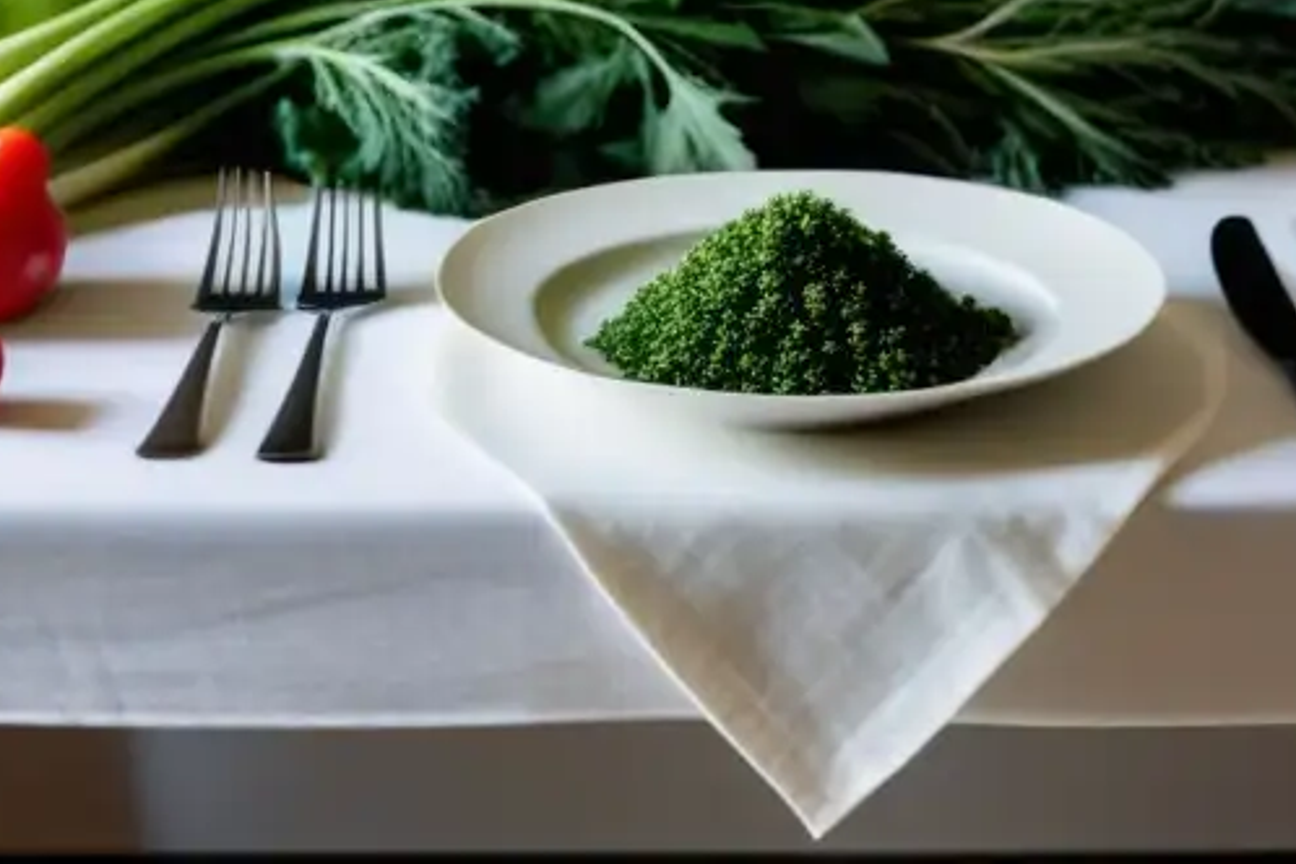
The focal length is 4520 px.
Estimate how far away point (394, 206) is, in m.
1.91
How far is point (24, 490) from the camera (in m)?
1.57
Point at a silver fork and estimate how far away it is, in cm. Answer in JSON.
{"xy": [219, 300], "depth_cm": 175.6}
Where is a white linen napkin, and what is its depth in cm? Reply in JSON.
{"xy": [839, 540], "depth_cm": 155.4}
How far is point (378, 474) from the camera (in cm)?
158.7
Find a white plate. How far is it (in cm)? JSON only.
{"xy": [925, 219], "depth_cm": 179.7}
